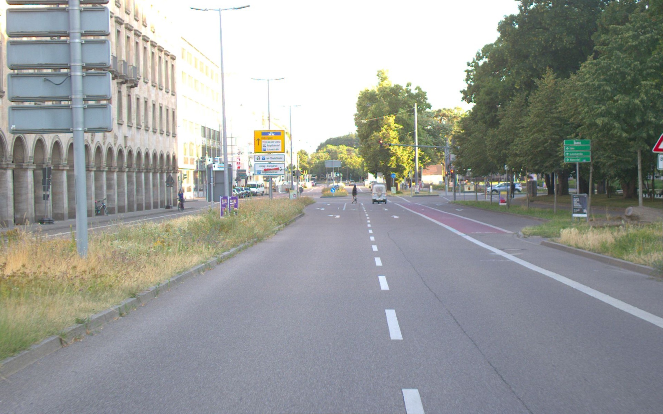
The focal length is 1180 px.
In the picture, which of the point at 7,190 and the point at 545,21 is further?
the point at 545,21

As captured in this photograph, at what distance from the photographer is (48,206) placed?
64.3 meters

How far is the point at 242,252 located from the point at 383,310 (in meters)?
11.7

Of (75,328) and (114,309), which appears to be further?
(114,309)

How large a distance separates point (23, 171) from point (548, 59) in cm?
3286

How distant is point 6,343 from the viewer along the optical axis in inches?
382

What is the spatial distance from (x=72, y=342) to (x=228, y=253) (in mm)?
13626

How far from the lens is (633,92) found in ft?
140

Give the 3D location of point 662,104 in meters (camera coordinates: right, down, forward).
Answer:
(12.24, -3.60, 43.49)

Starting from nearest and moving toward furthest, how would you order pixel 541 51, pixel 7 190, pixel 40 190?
pixel 7 190, pixel 40 190, pixel 541 51

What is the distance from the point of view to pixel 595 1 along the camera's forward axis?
71873 millimetres

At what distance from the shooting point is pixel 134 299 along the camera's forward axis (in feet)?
48.9

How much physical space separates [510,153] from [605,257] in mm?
54234

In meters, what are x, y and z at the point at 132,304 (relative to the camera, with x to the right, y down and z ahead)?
(-2.42, 1.25, 14.56)

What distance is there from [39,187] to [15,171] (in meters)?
3.72

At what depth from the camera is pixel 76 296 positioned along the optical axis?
49.3 feet

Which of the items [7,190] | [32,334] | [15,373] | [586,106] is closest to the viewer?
[15,373]

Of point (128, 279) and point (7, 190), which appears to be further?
point (7, 190)

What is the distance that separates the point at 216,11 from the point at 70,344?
35.6 metres

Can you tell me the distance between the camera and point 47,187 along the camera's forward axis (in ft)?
211

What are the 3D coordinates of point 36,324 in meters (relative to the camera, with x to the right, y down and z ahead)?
(-2.75, 1.13, 11.10)

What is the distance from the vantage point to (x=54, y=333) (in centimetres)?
1106

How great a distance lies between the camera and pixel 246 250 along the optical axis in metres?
27.8
